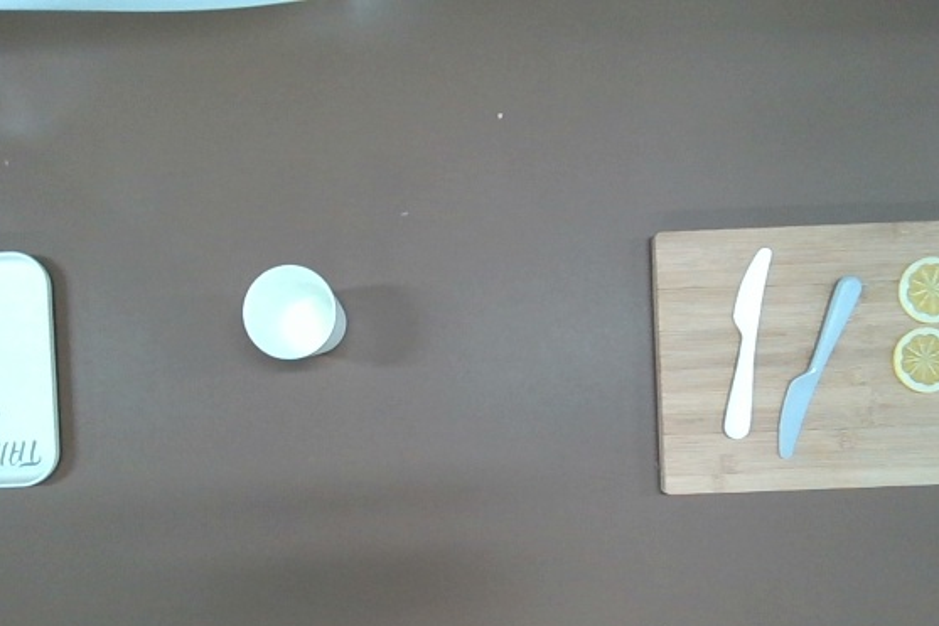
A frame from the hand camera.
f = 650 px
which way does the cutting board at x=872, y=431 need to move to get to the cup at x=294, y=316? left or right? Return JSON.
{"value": "left"}
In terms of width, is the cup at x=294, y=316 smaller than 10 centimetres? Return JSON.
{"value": true}
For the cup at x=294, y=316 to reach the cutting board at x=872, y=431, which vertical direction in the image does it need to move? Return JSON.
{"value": "down"}
